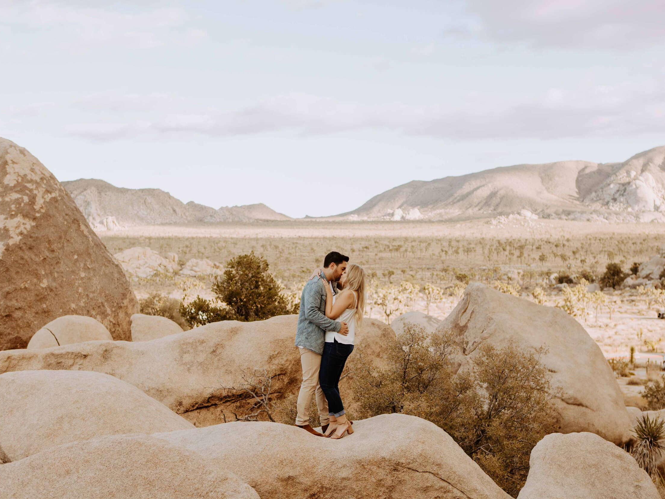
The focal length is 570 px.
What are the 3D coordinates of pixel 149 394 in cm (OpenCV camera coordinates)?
(-285, 225, 890)

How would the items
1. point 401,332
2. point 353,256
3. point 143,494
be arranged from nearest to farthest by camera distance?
1. point 143,494
2. point 401,332
3. point 353,256

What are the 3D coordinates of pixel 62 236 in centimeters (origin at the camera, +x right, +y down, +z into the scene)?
(-538, -25, 1143)

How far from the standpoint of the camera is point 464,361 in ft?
34.9

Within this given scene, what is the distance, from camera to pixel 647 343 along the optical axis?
29.4m

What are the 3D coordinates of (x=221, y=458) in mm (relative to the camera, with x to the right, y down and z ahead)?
(-906, 1704, 4671)

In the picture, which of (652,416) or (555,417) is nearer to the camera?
(555,417)

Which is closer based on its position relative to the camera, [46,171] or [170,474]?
[170,474]

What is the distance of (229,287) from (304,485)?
12402mm

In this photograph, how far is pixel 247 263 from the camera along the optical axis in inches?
666

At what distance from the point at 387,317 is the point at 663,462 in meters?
18.9

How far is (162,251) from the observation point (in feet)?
222

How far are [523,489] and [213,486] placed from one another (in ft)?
11.0

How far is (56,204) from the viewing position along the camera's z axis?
11582 millimetres

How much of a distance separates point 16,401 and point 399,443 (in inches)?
167

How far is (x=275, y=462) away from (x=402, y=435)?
3.87 feet

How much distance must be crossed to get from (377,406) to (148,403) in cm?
304

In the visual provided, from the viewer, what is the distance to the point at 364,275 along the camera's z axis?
20.4ft

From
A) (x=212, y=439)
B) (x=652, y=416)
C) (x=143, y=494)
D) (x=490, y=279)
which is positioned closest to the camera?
(x=143, y=494)

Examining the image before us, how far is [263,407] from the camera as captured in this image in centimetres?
902

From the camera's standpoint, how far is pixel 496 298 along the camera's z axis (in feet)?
36.5

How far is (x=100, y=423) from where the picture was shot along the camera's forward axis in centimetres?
610

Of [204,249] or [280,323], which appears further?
[204,249]
